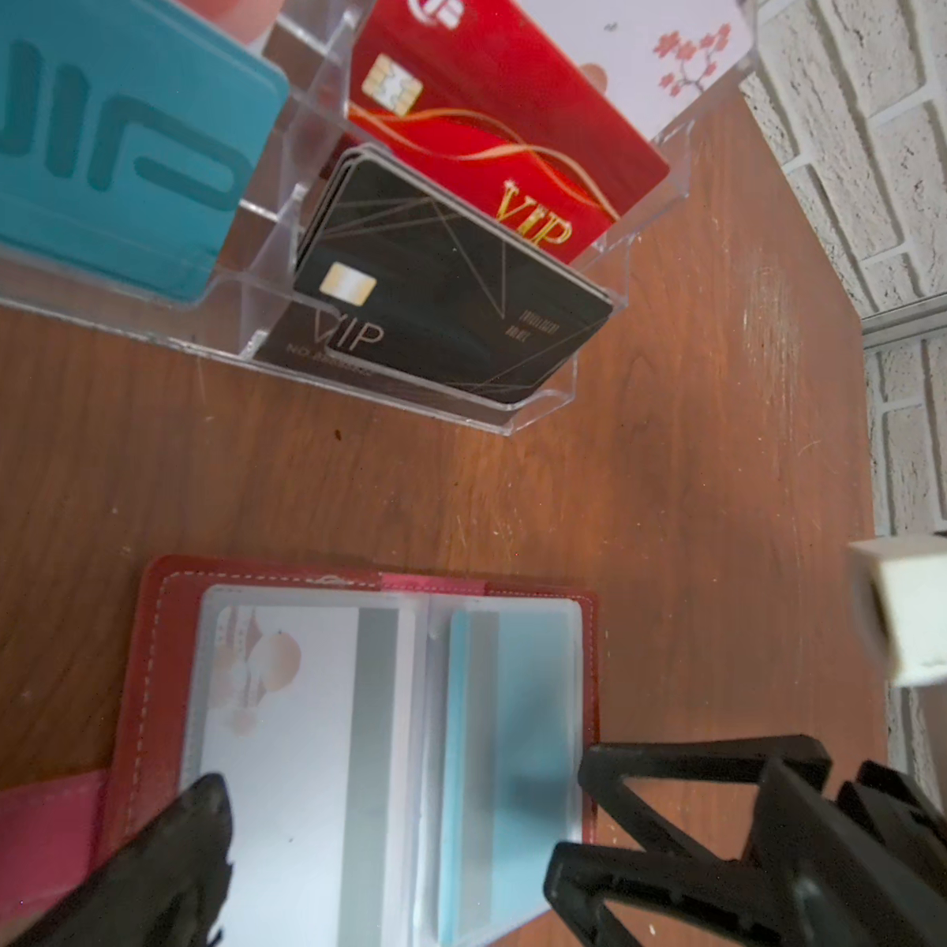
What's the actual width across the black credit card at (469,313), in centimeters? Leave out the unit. 4.9
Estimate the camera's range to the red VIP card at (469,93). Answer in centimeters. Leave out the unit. 12.0
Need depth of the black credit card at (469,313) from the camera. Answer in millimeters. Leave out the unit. 144
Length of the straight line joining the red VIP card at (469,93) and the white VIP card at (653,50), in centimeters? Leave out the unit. 5.4
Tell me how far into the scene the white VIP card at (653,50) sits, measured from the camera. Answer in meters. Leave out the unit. 0.136
